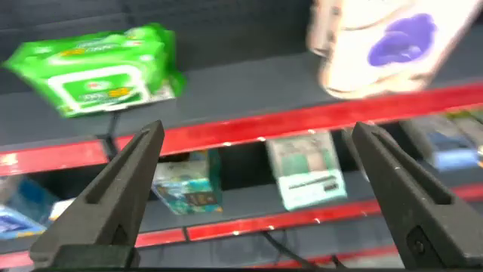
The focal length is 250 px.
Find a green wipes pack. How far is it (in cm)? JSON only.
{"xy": [106, 71], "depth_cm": 32.9}
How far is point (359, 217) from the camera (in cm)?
103.7
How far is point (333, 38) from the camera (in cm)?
31.0
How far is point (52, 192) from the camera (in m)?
0.70
